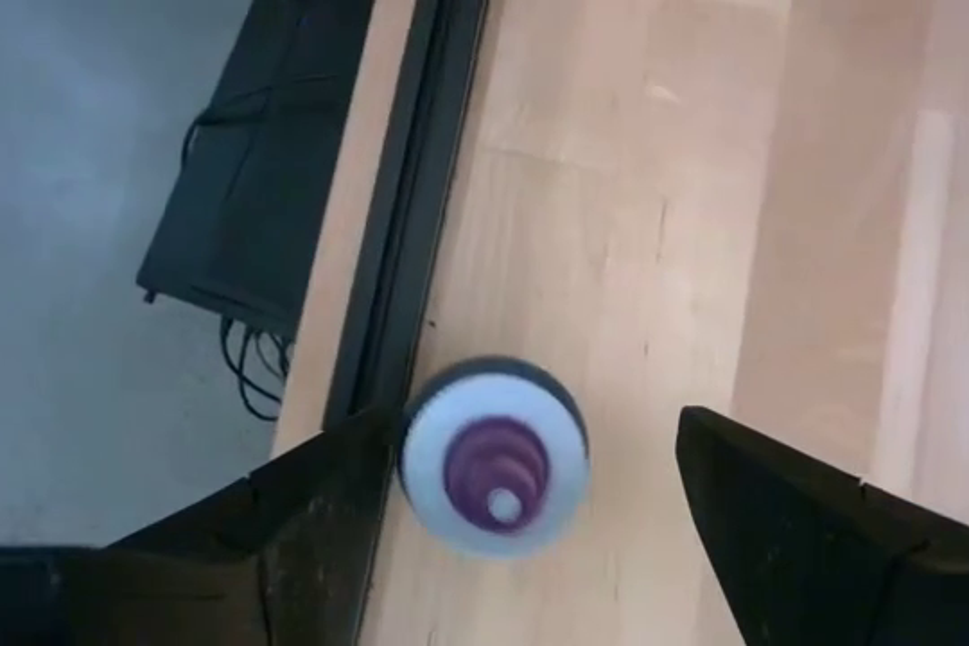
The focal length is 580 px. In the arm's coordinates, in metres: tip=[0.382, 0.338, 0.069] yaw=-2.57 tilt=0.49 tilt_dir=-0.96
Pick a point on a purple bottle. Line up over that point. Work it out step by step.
Purple bottle: pixel (496, 471)
Where the gripper would land: (540, 429)
Offset right in the image ≈ -0.008 m
Offset up in the image ≈ -0.005 m
Image right, in the arm's axes = (cos(yaw), sin(yaw)) = (cos(-2.57), sin(-2.57)) = (-0.841, -0.541)
Image up, in the arm's axes = (-sin(yaw), cos(yaw)) = (0.541, -0.841)
Move = offset right × image right + offset up × image up = -0.008 × (-0.841, -0.541) + (-0.005) × (0.541, -0.841) = (0.004, 0.009) m
Goal = tip + move = (0.382, 0.338) + (0.004, 0.009) = (0.386, 0.347) m
Distance to move = √(0.004² + 0.009²) = 0.010 m
Lined up already (within 0.02 m)? 0.010 < 0.02, so yes
